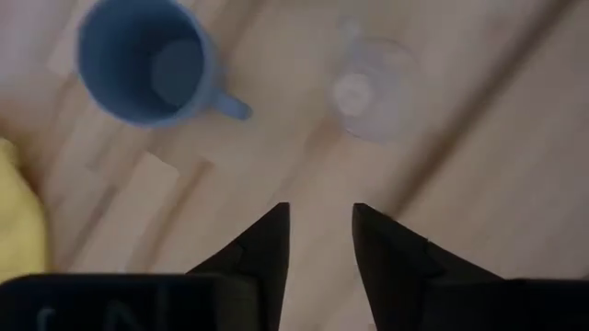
Relative to the hand, does the grey-blue mug fall on the left or right?
Left
up or down, tool frame, gripper line to the grey-blue mug, how far
Answer in inches.
2.2 inches up
How far ahead along the tool axis is the grey-blue mug from the TCP in inches?
7.2 inches
